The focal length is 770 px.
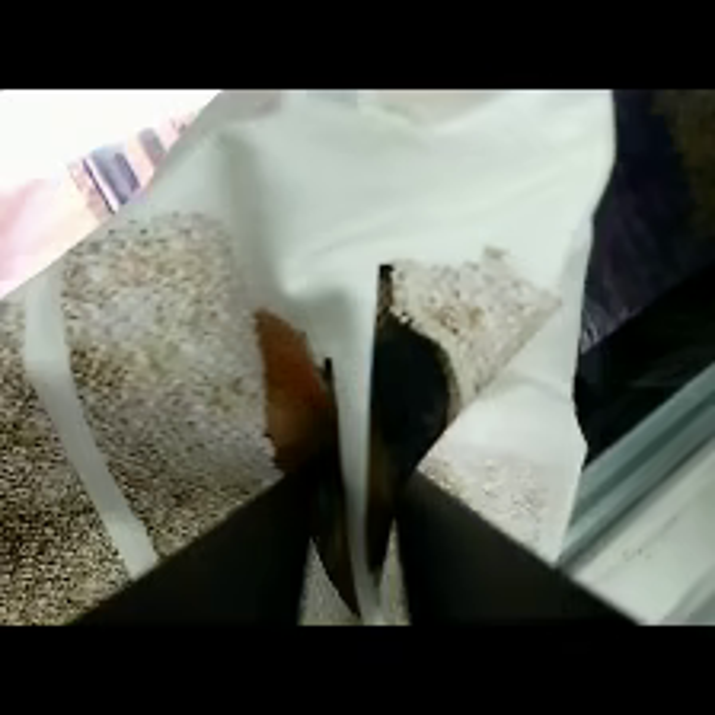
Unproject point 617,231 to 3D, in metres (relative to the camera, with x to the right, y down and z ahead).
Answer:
(0.188, -0.092, 0.508)

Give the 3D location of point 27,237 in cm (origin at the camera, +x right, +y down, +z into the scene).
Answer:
(-15.4, -6.6, 38.5)

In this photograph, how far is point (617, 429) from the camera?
0.50m

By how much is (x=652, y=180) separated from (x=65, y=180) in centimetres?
37.6

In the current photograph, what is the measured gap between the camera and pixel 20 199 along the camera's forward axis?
38.7 centimetres

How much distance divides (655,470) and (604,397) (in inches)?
2.34

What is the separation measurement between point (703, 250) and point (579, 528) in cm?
21.3

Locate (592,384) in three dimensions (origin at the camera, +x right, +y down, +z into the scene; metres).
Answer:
(0.168, 0.010, 0.498)

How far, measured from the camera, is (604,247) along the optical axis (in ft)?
1.66

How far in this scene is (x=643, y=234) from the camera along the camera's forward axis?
515mm

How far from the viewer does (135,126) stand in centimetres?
40.7

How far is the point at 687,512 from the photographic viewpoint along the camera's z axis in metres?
0.50

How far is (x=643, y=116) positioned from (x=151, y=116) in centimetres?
32.5

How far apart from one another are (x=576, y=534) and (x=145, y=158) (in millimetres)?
339

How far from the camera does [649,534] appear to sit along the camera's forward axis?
1.615 feet

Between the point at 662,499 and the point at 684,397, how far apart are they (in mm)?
71

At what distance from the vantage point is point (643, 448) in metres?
0.50

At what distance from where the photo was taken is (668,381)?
0.51 meters
